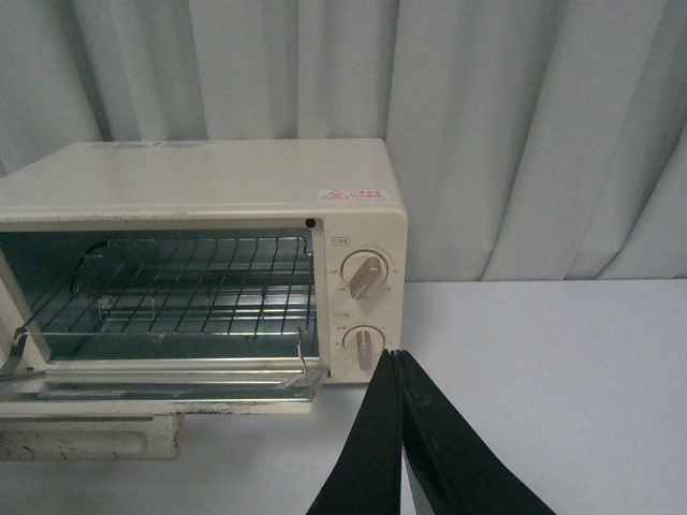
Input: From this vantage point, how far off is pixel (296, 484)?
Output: approximately 6.2cm
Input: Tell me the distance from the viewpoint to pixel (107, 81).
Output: approximately 45.8cm
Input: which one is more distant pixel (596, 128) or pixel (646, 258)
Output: pixel (646, 258)
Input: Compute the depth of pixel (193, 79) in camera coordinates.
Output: approximately 44.7cm
